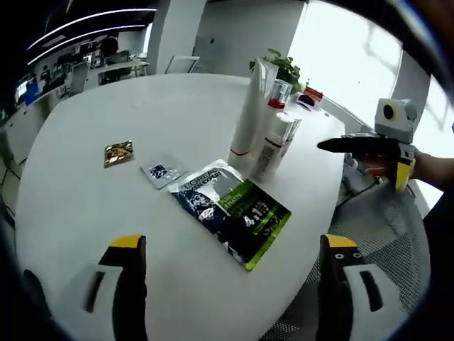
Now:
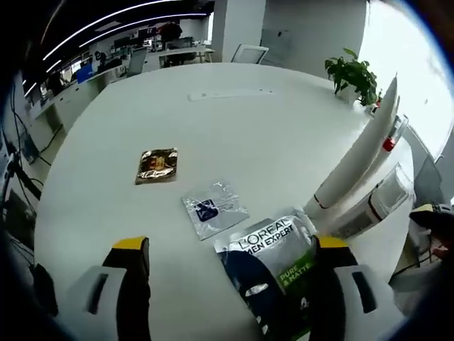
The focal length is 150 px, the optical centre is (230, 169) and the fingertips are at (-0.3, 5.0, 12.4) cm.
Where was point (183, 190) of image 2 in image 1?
[140, 163]
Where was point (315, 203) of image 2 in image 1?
[233, 154]
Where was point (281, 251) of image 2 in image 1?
[216, 186]
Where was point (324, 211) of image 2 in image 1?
[243, 158]
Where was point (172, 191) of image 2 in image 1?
[132, 166]
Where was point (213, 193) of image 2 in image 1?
[162, 161]
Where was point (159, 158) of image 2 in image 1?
[119, 148]
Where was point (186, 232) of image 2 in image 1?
[147, 188]
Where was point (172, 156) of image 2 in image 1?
[128, 146]
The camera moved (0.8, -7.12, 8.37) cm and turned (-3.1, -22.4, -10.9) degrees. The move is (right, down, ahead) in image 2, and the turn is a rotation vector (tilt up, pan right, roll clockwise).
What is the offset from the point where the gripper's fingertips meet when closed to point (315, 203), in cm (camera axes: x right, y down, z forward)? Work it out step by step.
Same point in image 1: (233, 154)
Lens distortion: too large to triangulate
Depth ≈ 15.5 cm
Right of the camera ≈ 10.1 cm
Down from the camera ≈ 4.0 cm
Offset = (right, down, depth) − fingertips = (10.1, 4.0, 15.5) − (-0.3, 5.0, 12.4) = (10.4, -1.0, 3.1) cm
Between the fingers? no
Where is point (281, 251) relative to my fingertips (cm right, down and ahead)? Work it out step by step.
Same point in image 1: (216, 186)
Lens distortion: too large to triangulate
Depth ≈ 13.9 cm
Right of the camera ≈ 5.5 cm
Down from the camera ≈ 8.9 cm
Offset = (right, down, depth) − fingertips = (5.5, 8.9, 13.9) − (-0.3, 5.0, 12.4) = (5.8, 3.9, 1.5) cm
Between the fingers? no
